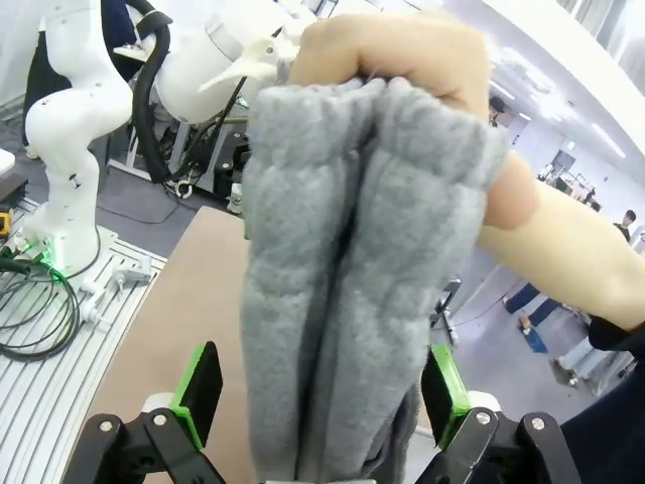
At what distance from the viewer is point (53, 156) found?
484 millimetres

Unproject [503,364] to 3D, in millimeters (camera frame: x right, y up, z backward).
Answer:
(1363, -854, -2440)

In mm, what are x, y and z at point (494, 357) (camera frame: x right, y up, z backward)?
(1292, -798, -2469)

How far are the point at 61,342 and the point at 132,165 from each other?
2.088 m

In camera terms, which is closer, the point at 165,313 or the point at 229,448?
the point at 229,448

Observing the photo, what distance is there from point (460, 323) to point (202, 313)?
244.7 centimetres

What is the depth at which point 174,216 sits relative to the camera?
221.5 cm

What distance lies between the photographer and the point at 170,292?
1.917 feet

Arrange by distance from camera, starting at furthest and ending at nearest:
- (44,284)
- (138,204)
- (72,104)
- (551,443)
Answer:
(138,204), (44,284), (72,104), (551,443)

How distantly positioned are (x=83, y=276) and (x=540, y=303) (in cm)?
386.1

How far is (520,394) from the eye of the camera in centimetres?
224.2

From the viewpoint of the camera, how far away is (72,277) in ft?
2.092

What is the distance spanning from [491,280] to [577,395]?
150.0 centimetres

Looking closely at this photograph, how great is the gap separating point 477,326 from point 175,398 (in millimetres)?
2967

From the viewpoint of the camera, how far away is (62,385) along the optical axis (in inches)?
18.99

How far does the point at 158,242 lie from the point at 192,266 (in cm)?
149.9

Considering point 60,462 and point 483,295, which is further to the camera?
point 483,295

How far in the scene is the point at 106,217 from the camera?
192.3cm

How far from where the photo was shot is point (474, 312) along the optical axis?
2868 mm

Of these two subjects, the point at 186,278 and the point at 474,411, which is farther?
the point at 186,278

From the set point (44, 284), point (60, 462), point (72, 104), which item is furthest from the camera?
point (44, 284)

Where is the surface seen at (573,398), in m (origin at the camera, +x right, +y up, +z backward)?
(2.198, -1.289, -2.474)

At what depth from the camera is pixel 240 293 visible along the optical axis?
663 mm
